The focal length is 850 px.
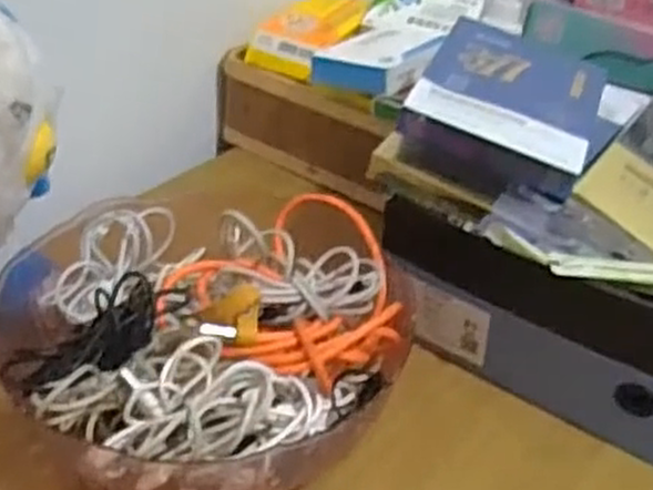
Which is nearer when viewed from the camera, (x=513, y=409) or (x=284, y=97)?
(x=513, y=409)

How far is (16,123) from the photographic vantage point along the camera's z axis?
482 mm

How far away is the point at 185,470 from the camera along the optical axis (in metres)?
0.452

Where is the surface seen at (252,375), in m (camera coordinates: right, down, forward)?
(-0.041, 0.071, 0.466)

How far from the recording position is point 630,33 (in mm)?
1255

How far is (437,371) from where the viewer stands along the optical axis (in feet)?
1.955

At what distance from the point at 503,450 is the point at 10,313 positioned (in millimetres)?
331

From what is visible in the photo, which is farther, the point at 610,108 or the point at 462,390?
the point at 610,108

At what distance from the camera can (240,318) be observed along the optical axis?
0.489 meters

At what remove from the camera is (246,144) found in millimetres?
855

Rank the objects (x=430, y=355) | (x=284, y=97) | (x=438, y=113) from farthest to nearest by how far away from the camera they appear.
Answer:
(x=284, y=97) → (x=430, y=355) → (x=438, y=113)

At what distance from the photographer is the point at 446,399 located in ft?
1.887

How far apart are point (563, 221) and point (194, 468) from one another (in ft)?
0.903

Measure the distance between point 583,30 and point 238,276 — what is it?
92.9cm

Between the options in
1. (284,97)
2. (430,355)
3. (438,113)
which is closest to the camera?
(438,113)

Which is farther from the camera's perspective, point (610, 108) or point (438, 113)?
point (610, 108)

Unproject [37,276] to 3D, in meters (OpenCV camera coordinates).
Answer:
(-0.194, 0.021, 0.565)

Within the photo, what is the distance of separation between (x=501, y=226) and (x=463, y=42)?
0.163m

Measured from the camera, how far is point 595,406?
54.9 cm

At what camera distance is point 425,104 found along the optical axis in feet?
1.813

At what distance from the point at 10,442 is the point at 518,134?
0.366 meters

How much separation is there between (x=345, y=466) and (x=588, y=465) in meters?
0.157

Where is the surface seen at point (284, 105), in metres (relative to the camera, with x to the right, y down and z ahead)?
(-0.039, -0.128, 0.779)
